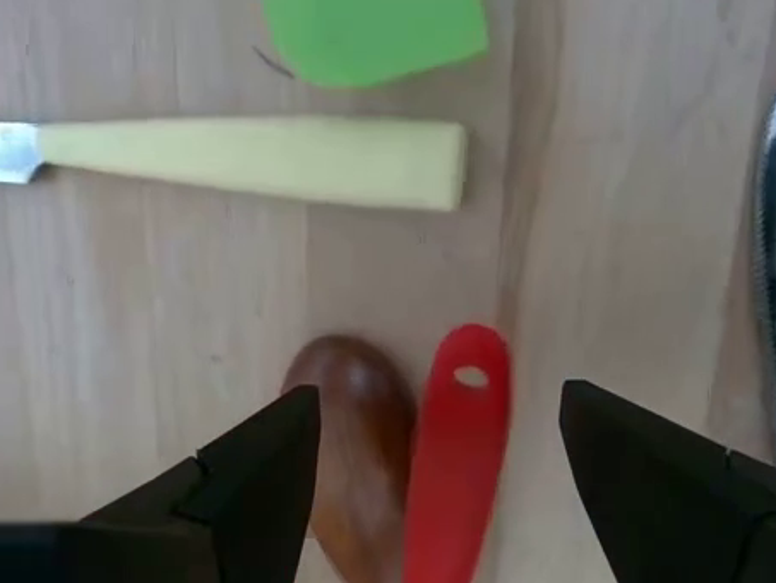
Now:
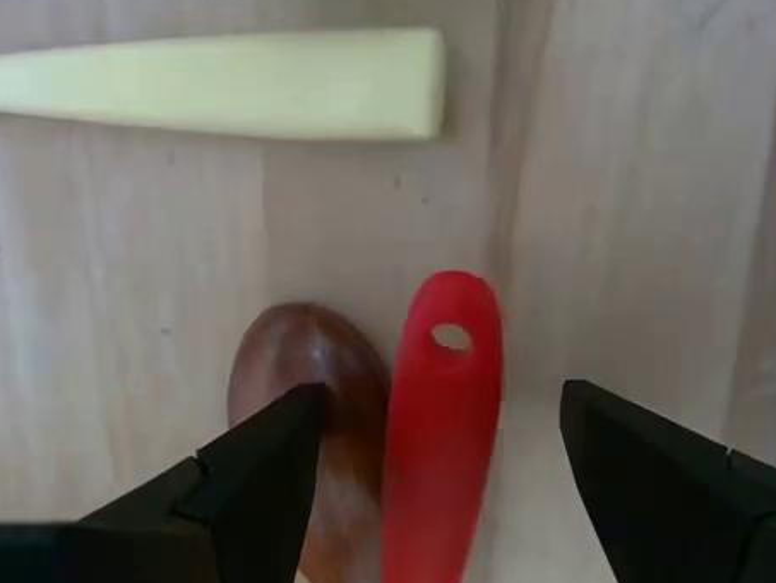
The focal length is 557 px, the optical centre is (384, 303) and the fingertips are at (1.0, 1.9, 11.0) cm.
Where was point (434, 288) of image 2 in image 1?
[455, 338]
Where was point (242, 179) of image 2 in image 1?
[289, 231]
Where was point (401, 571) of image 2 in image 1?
[420, 573]
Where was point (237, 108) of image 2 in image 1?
[290, 178]
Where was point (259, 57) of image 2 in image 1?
[310, 138]
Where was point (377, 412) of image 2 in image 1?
[405, 431]
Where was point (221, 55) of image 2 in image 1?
[278, 134]
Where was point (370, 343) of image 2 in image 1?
[399, 372]
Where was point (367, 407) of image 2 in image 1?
[395, 429]
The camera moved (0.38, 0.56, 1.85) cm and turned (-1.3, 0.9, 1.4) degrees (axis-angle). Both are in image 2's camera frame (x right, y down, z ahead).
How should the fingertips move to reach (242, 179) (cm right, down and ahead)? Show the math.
In image 1: (289, 231)
Lens distortion: small
With the camera's turn undone = (289, 231) rotated by (1.3, -0.9, -1.4) degrees = (278, 220)
Disparity in y = 220 - 179 = 41 px
Pixels from centre = 220 - 303 = -83 px
Depth = (focal length * move down - pixels from centre * move ahead) / disparity = (557 * 0.56 - (-83) * 1.85) / 41 = (311.92 - (-153.55)) / 41 = 465.47 / 41 = 11.4 cm
Right of the camera = (x - centre x) * depth / focal length = (242 - 384) * 11.4 / 557 = -2.9 cm
Down from the camera = (y - centre y) * depth / focal length = (179 - 303) * 11.4 / 557 = -2.5 cm
From the fingertips = (right, down, depth) - fingertips = (-2.9, -2.5, 11.4) - (1.0, 1.9, 11.0) = (-3.9, -4.4, 0.4) cm
Between the fingers? no
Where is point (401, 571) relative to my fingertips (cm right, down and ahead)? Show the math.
In image 1: (420, 573)
Lens distortion: small
With the camera's turn undone = (420, 573) rotated by (1.3, -0.9, -1.4) degrees = (417, 556)
Disparity in x = 417 - 401 = 16 px
Pixels from centre = 417 - 384 = 33 px
Depth = (focal length * move right - pixels from centre * move ahead) / disparity = (557 * 0.38 - 33 * 1.85) / 16 = (211.66 - 61.05) / 16 = 150.61 / 16 = 9.4 cm
Right of the camera = (x - centre x) * depth / focal length = (401 - 384) * 9.4 / 557 = 0.3 cm
Down from the camera = (y - centre y) * depth / focal length = (571 - 303) * 9.4 / 557 = 4.5 cm
From the fingertips = (right, down, depth) - fingertips = (0.3, 4.5, 9.4) - (1.0, 1.9, 11.0) = (-0.7, 2.6, -1.6) cm
Between the fingers? no
